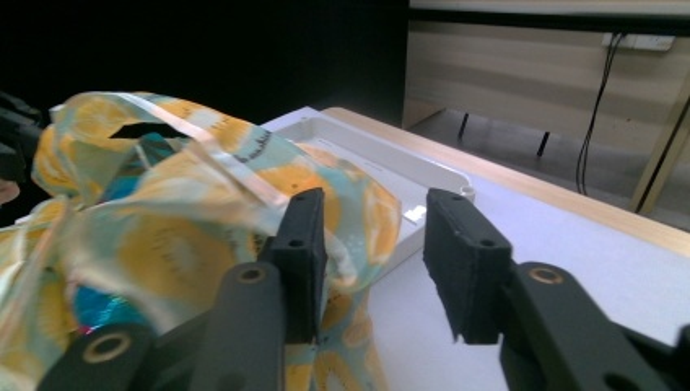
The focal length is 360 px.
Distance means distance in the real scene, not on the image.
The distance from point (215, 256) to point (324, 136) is 485 mm.
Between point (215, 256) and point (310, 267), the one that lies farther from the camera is point (215, 256).
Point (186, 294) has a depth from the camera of 104 mm.
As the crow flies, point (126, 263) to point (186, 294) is 19 mm.
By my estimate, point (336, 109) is 749 mm from the camera.
